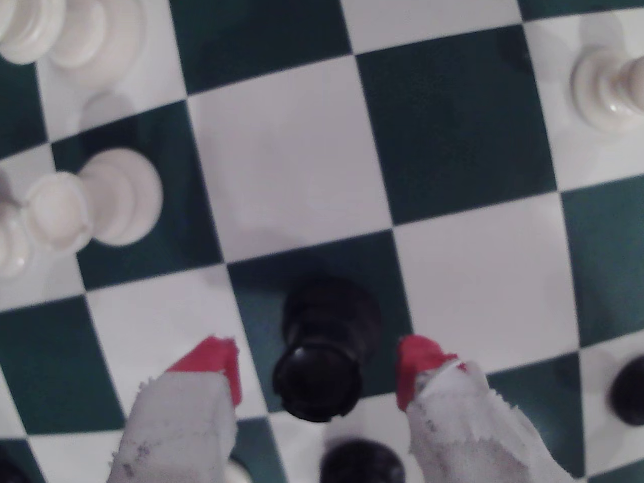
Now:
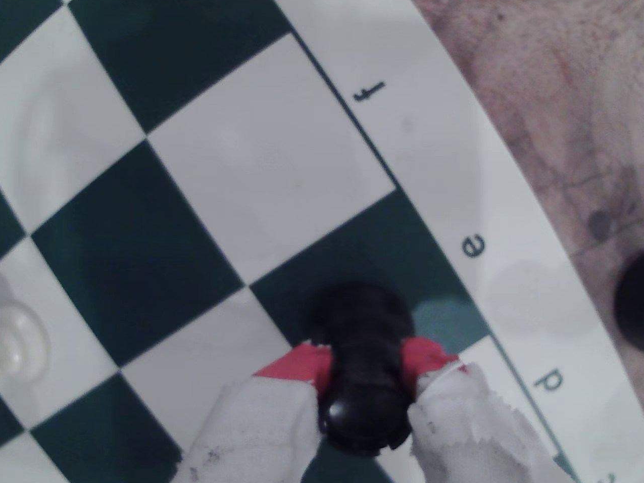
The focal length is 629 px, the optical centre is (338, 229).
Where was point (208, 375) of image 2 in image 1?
out of view
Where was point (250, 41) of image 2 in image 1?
out of view
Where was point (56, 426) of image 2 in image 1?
[604, 196]
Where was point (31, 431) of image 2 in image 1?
[567, 193]
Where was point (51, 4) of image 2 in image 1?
out of view
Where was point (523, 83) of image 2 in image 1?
out of view
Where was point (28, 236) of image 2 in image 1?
out of view
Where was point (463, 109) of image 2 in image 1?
out of view
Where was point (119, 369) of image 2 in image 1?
out of view
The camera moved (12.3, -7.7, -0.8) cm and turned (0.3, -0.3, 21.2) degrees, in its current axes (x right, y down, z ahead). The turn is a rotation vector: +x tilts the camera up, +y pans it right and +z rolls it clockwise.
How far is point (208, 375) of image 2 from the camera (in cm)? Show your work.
Match in image 1: out of view, so can't triangulate
Depth ≈ 13.1 cm
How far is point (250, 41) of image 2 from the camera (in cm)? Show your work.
Match in image 1: out of view, so can't triangulate
Depth ≈ 11.9 cm
